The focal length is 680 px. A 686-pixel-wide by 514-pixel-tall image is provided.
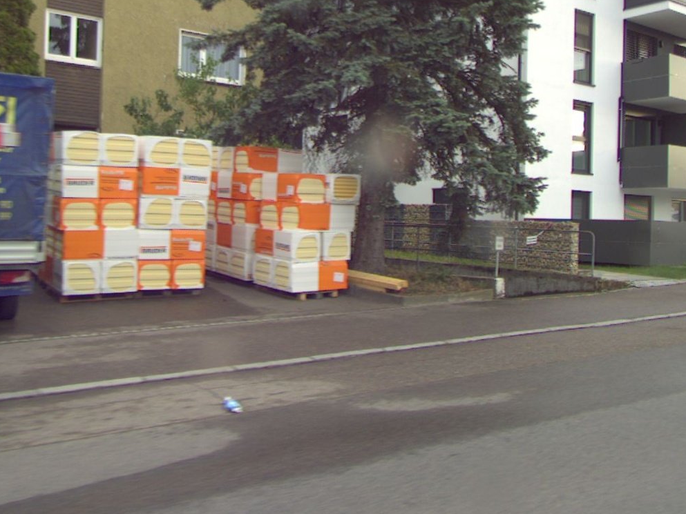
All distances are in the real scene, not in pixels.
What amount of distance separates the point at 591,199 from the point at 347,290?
1453 cm

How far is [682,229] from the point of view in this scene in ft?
65.4

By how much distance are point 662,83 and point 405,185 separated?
8615 millimetres

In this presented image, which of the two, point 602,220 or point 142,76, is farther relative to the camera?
point 602,220

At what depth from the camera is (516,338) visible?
29.0 feet

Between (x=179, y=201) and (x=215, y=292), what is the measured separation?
1556 mm

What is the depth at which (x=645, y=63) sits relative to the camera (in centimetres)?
2376

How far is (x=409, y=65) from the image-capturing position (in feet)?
36.4

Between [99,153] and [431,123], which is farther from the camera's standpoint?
[431,123]

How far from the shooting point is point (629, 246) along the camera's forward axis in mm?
19125

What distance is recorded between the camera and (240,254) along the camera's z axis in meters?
12.6

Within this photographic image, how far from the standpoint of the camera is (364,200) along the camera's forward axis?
39.3ft

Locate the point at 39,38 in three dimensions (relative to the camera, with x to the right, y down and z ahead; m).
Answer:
(-7.67, -5.28, 15.95)

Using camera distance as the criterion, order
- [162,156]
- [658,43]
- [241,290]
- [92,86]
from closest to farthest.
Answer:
[162,156], [241,290], [92,86], [658,43]

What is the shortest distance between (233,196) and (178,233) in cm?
194

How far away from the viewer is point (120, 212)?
10.3 metres

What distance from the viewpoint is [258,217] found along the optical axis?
12294mm

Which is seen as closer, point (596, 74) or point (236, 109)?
point (236, 109)

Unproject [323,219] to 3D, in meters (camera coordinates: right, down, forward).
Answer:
(-0.36, -0.63, 11.86)

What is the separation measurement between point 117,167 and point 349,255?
197 inches

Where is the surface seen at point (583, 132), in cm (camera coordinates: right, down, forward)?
(776, -396, 2365)

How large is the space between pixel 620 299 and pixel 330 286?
16.4 feet

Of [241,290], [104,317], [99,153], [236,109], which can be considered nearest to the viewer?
[104,317]
